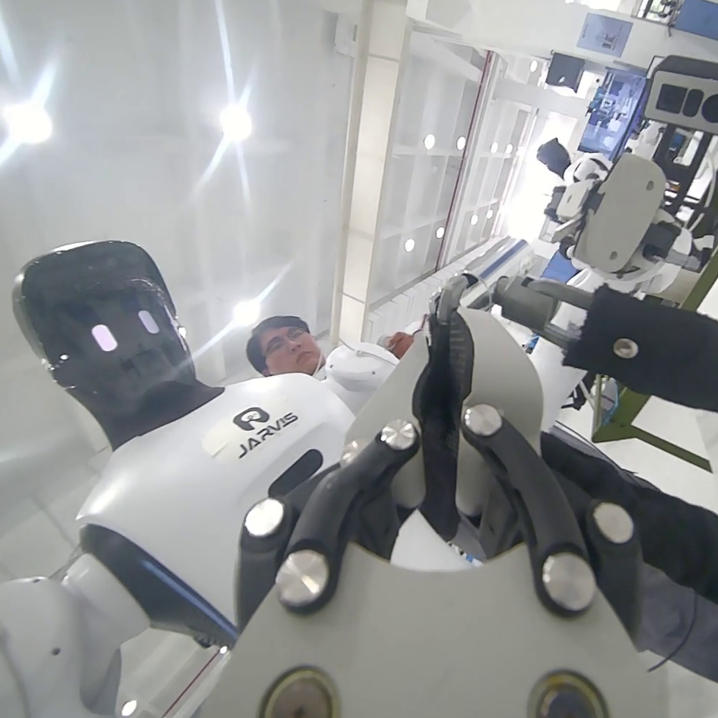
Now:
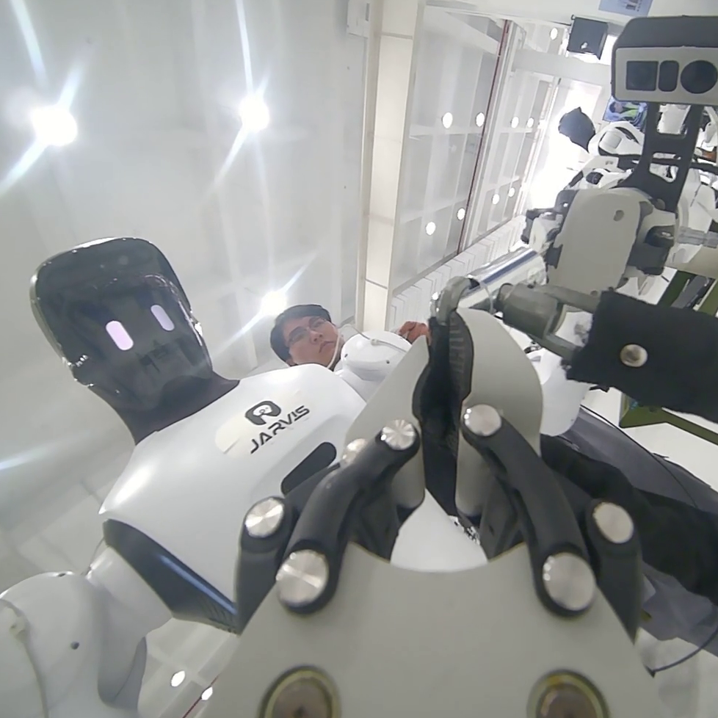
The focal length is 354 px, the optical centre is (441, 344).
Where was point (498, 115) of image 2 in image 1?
[478, 140]
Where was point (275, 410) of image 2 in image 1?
[263, 416]
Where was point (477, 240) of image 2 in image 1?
[455, 259]
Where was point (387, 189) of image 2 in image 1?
[368, 204]
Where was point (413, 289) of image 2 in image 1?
[391, 304]
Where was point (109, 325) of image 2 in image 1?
[95, 328]
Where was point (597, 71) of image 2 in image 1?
[573, 104]
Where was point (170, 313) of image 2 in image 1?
[156, 318]
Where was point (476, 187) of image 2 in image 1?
[456, 207]
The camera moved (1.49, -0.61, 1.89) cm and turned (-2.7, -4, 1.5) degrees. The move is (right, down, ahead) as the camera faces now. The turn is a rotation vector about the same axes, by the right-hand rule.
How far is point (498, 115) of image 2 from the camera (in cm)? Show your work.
Match in image 1: (478, 140)
Lens distortion: small
Corrected for the turn = (478, 140) rotated by (2.7, 4, -1.5) degrees = (499, 114)
Parallax in x = 499 - 498 = 1 px, too small to triangulate
Depth ~ 592.8 cm
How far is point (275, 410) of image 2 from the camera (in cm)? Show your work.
Match in image 1: (263, 416)
Lens distortion: small
Corrected for the turn = (263, 416) rotated by (2.7, 4, -1.5) degrees = (296, 401)
Parallax in x = 296 - 275 = 21 px
Pixels from centre = 296 - 441 = -145 px
Depth = (focal length * move right - pixels from centre * move ahead) / parallax = (354 * 1.49 - (-145) * 1.89) / 21 = (527.46 - (-274.05)) / 21 = 801.51 / 21 = 38.2 cm
